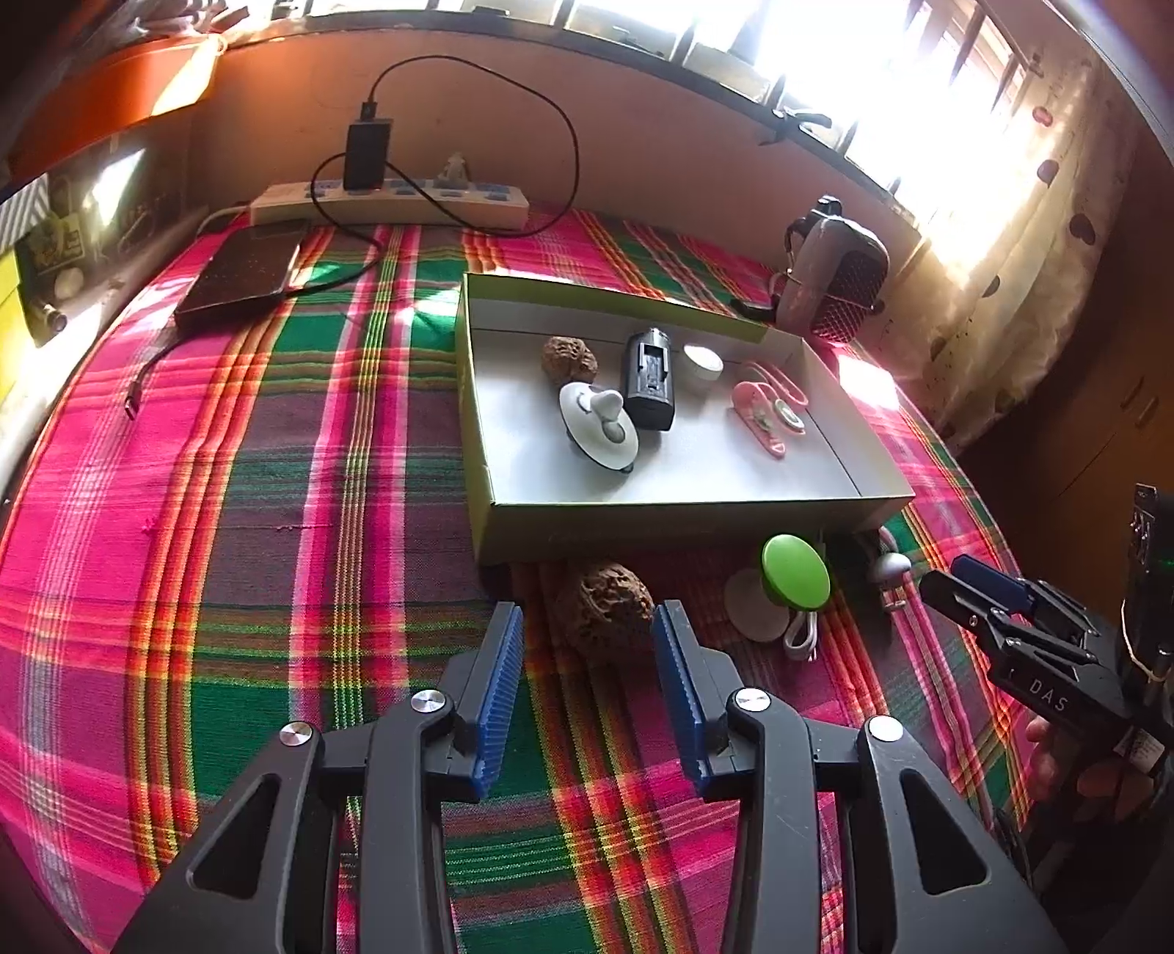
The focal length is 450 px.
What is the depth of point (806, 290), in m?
0.337
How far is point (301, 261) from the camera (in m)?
0.242
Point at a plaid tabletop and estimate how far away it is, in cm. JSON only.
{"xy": [293, 514], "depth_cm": 14.0}
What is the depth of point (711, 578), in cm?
17.9
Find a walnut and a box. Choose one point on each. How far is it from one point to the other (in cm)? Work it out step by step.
Walnut: at (569, 358), depth: about 20.2 cm
Box: at (660, 505), depth: about 14.4 cm
Difference in the image plane: about 7.4 cm
Depth difference = 20.2 - 14.4 = 5.8 cm
Distance = sqrt(difference in the image plane^2 + depth difference^2) = sqrt(7.4^2 + 5.8^2) = 9.4 cm
